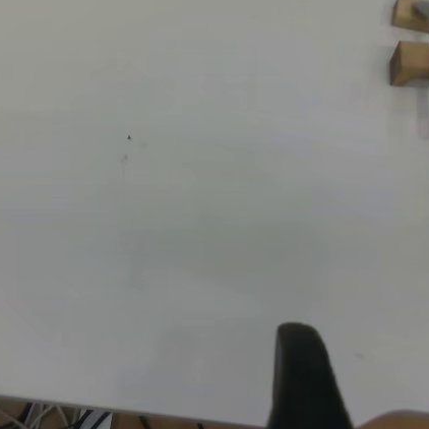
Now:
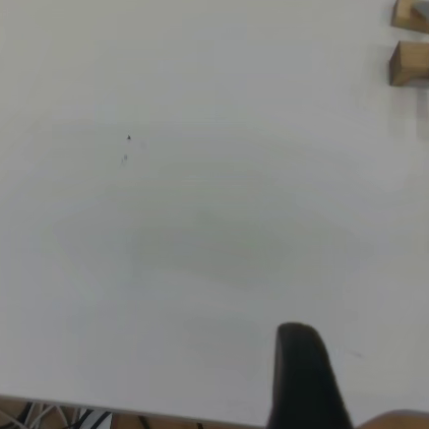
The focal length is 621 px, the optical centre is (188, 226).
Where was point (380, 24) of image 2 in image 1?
[381, 24]
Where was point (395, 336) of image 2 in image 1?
[395, 337]
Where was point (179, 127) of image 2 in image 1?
[179, 127]
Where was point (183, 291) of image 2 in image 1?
[182, 291]
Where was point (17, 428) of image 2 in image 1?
[18, 428]
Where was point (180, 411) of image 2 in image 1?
[179, 411]
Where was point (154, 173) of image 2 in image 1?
[153, 173]
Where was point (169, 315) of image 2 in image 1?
[168, 315]
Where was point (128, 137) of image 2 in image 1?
[128, 137]
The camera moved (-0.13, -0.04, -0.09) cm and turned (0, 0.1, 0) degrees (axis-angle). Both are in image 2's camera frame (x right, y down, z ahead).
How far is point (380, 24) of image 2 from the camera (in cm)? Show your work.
Same point in image 1: (381, 24)
Lens distortion: small
With the camera's turn undone = (381, 24) rotated by (0, -0.1, 0) degrees = (380, 24)
Disparity in x = 380 - 380 = 0 px, too small to triangulate
Depth ≈ 62.3 cm
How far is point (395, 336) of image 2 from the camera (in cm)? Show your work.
Same point in image 1: (395, 337)
Lens distortion: small
With the camera's turn undone = (395, 337) rotated by (0, -0.1, 0) degrees = (394, 337)
Disparity in x = 394 - 395 = -1 px, too small to triangulate
Depth ≈ 49.2 cm
